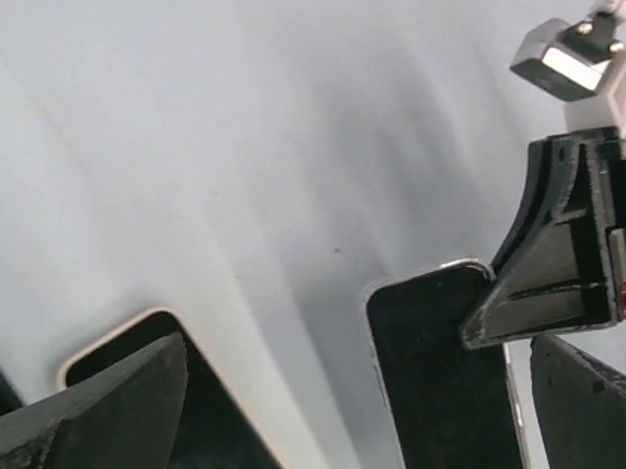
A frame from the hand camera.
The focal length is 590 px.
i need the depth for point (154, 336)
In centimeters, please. 33.6 cm, roughly.
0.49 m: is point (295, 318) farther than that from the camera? No
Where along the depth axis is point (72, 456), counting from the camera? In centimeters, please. Depth: 9.2 cm.
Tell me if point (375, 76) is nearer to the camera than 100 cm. Yes
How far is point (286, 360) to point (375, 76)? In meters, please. 0.227 m
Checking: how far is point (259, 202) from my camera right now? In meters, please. Close to 0.393 m.
